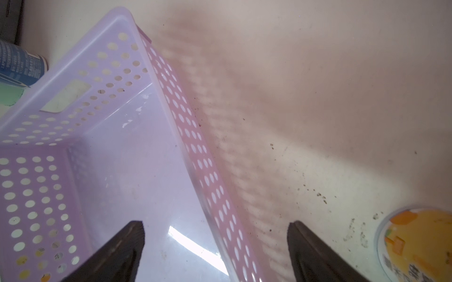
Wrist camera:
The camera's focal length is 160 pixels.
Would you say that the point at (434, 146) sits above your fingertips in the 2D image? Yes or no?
Yes.
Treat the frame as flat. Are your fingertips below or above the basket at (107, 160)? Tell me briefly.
In the frame, the fingertips are below the basket at (107, 160).
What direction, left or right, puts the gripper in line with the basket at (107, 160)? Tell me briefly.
From what I can see, left.
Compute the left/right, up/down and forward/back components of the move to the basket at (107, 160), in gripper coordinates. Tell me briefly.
It's 172mm to the left, 46mm down and 141mm forward.
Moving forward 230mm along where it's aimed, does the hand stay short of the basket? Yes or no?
no
